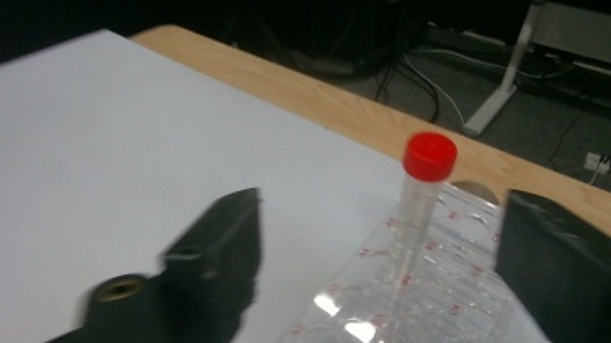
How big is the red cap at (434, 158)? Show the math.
Real size: about 2.0 cm
Edge pixels: (407, 149), (454, 165)
Apparent size = sqrt((454 - 407)^2 + (165 - 149)^2) = 50 px
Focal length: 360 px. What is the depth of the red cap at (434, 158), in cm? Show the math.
Distance from the camera = focal length * real size / apparent size = 360 * 2.0 / 50 = 14.4 cm
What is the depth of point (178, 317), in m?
0.066
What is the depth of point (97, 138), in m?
0.344
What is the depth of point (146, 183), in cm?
30.3
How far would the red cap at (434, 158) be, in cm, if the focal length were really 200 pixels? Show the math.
Distance from the camera = focal length * real size / apparent size = 200 * 2.0 / 50 = 8.0 cm
